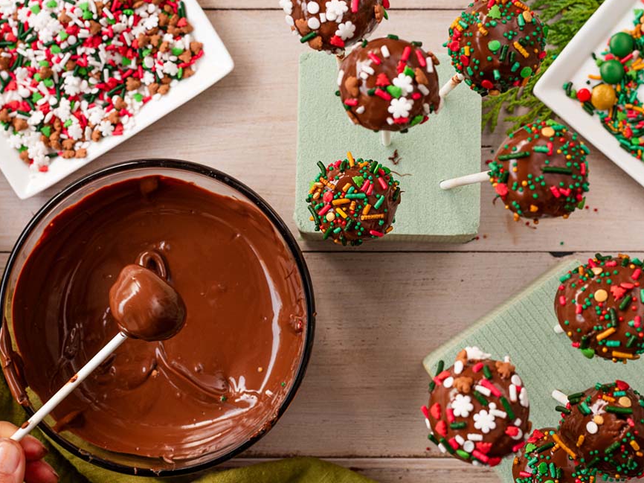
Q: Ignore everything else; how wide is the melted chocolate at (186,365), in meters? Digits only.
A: 0.134
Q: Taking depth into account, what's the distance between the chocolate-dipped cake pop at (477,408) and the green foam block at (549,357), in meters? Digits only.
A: 0.105
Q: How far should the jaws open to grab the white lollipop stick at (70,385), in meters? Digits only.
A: 0.004
